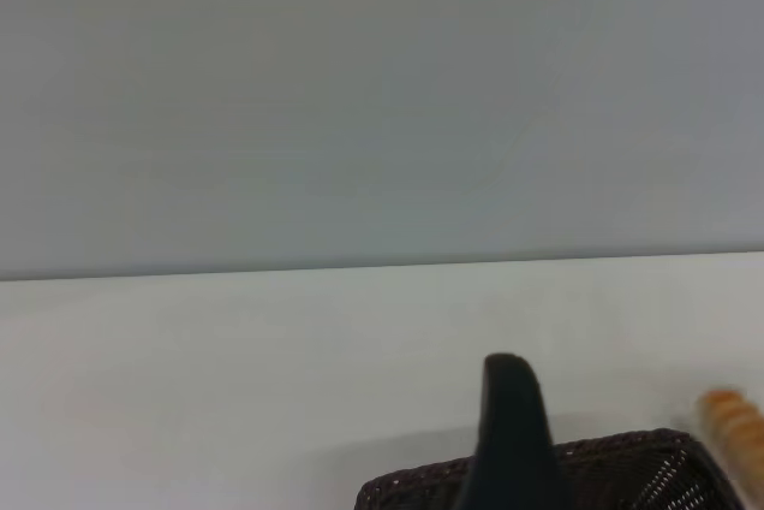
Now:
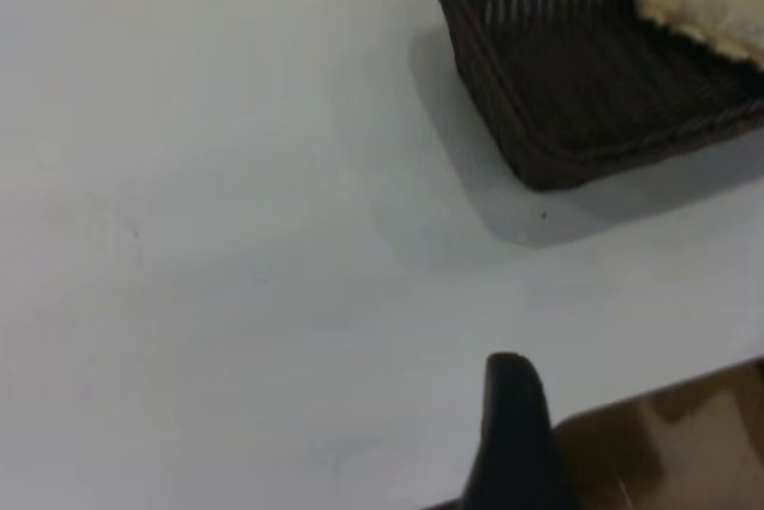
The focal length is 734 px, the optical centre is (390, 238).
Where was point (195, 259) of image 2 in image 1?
out of view
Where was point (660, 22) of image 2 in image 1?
out of view
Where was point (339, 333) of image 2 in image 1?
out of view
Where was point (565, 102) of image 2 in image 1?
out of view
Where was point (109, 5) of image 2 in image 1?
[43, 444]
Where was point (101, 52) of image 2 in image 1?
[19, 499]
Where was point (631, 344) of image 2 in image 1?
out of view
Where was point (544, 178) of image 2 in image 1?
out of view
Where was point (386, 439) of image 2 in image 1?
out of view
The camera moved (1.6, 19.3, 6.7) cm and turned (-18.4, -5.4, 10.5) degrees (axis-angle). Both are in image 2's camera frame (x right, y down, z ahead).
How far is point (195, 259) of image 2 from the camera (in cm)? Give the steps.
In image 1: out of view, so can't triangulate
Depth ≈ 49.4 cm
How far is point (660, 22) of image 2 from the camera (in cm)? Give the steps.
In image 1: out of view, so can't triangulate
Depth ≈ 55.0 cm
